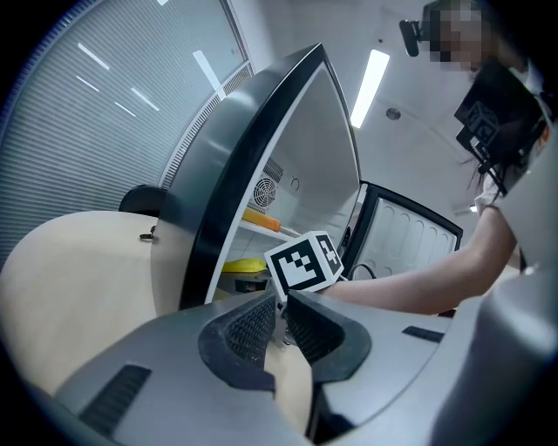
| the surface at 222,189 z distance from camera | 8.2 centimetres |
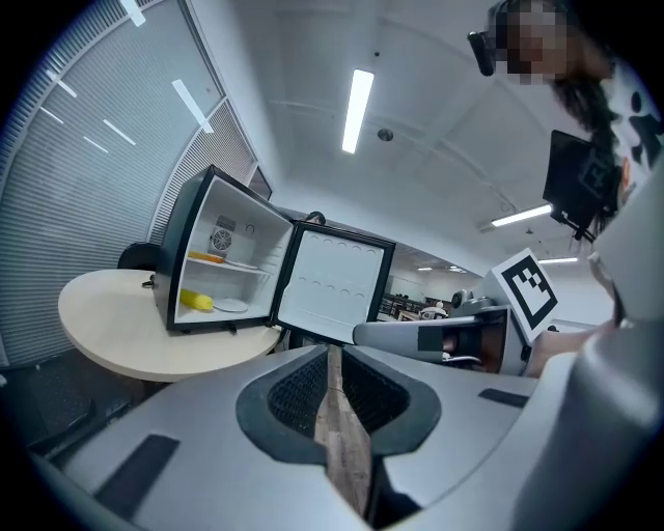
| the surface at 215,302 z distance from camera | 49.9 centimetres |
